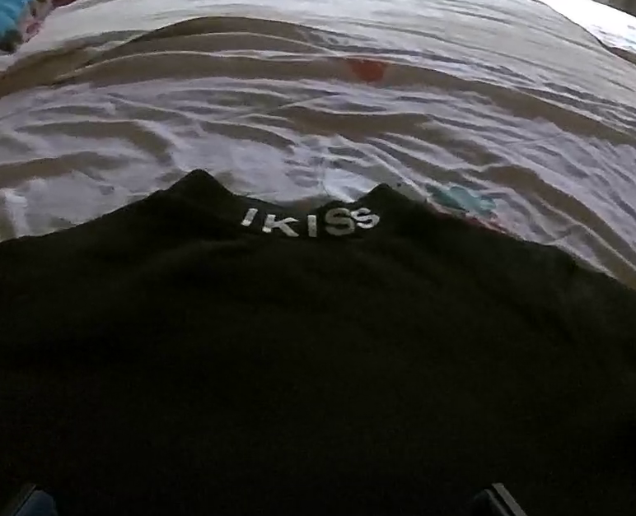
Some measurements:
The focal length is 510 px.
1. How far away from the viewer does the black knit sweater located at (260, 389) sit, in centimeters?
22.9 centimeters
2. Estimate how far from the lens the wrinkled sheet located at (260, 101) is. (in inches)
18.0 inches
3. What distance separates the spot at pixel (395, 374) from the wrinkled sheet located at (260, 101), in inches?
12.0 inches
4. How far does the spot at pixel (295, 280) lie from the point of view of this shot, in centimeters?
29.1 centimeters
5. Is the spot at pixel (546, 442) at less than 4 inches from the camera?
no
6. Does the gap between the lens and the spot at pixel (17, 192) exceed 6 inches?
yes
